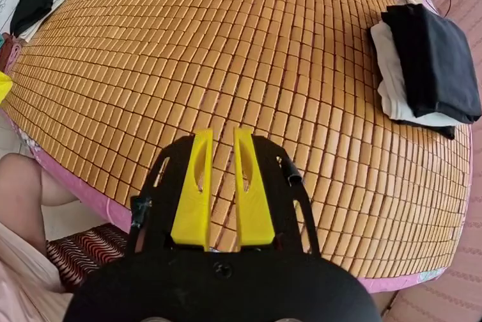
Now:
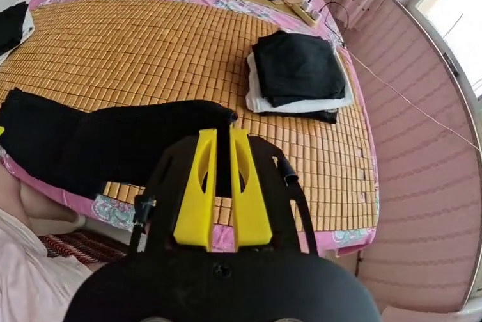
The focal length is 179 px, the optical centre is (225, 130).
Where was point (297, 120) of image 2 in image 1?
[423, 133]
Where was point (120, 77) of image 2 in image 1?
[186, 42]
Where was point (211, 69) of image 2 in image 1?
[324, 39]
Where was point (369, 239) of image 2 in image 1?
[437, 272]
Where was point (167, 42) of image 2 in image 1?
out of view
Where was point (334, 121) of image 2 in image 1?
[452, 137]
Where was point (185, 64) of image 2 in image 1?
[285, 27]
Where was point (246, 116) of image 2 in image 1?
[377, 122]
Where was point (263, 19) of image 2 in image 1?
out of view
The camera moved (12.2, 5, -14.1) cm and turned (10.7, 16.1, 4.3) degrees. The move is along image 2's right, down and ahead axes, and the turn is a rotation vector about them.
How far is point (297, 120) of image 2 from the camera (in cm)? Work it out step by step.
Match in image 1: (423, 133)
Lens distortion: too large to triangulate
Depth by eye ≈ 46.0 cm
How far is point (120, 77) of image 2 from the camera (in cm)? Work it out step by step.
Match in image 1: (186, 42)
Lens distortion: too large to triangulate
Depth by eye ≈ 41.8 cm
